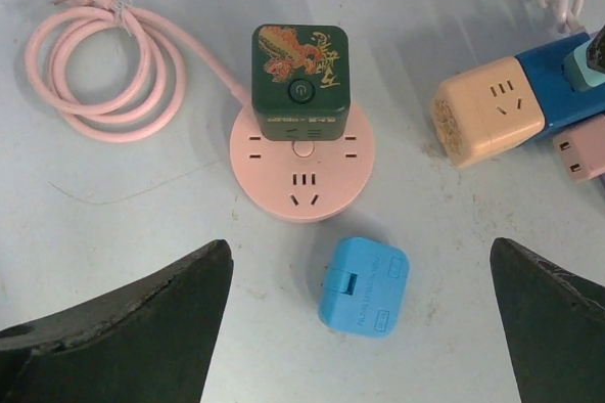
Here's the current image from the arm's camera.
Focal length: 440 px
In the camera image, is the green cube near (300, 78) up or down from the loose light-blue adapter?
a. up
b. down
a. up
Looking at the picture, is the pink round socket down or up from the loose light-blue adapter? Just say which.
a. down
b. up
b. up
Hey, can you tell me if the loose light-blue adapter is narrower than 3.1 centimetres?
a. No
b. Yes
a. No
